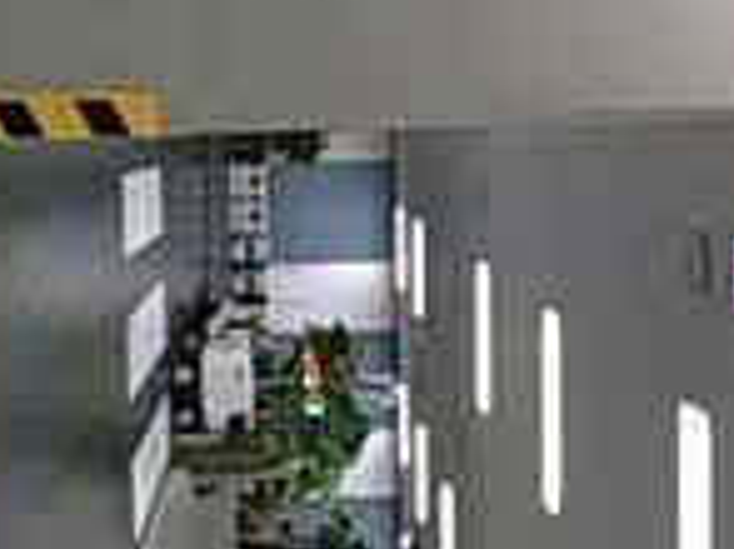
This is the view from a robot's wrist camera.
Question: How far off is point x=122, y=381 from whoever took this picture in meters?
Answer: 5.19

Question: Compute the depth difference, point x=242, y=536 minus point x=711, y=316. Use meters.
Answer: 3.53

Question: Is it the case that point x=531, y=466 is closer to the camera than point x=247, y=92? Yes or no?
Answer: No.

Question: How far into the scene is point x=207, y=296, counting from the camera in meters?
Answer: 7.08

